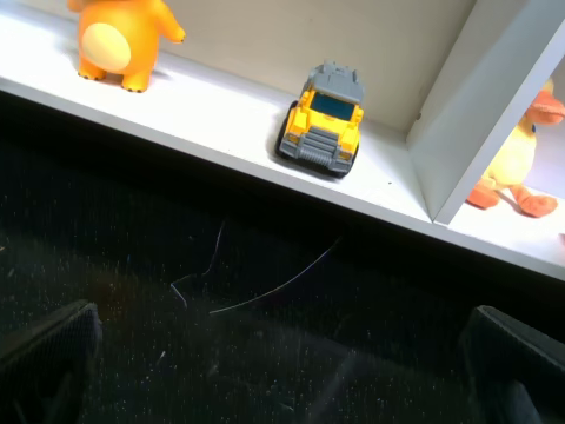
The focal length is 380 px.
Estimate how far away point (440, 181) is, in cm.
31.4
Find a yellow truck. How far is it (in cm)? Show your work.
Pixel: (318, 137)
Edges: (292, 104), (358, 127)
Size in pixels = √((358 - 292)² + (127 - 104)²) = 70 px
Actual size ≈ 5.5 cm
Distance from the camera = focal length × actual size / size in pixels = 380 × 5.5 / 70 = 29.9 cm
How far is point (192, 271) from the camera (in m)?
0.315
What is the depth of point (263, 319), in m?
0.294
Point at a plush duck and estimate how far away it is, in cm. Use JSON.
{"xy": [506, 172], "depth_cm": 35.2}
